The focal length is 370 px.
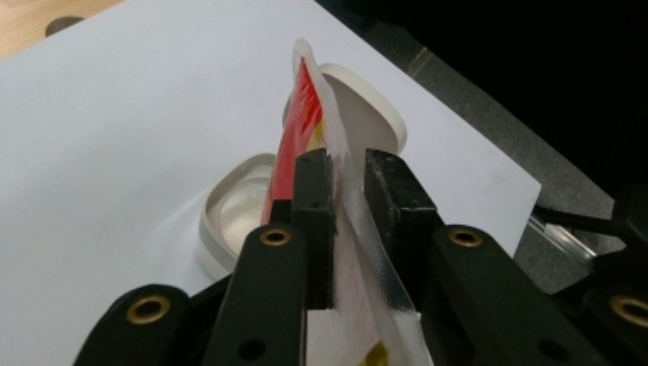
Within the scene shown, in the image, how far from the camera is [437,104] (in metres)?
0.470

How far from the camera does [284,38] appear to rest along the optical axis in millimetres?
434

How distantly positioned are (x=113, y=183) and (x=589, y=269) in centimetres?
153.0

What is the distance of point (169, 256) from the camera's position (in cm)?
29.7

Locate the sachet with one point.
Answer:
(315, 120)

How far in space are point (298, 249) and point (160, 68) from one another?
14.15 inches

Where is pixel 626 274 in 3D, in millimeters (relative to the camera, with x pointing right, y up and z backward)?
(336, -102, -424)

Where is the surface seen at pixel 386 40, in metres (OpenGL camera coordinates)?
(0.232, 0.529, -1.359)

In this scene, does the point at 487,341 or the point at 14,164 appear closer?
the point at 487,341

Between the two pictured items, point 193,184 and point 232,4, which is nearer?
point 193,184

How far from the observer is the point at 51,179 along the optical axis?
0.950 ft

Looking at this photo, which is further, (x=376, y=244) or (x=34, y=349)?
(x=34, y=349)

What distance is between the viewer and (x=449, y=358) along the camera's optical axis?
71mm

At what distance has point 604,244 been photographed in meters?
1.352

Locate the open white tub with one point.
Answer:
(238, 215)

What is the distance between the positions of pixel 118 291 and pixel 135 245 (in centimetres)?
3.6

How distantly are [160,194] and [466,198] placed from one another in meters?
0.323

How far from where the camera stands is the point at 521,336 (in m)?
0.053

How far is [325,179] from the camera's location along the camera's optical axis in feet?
0.302
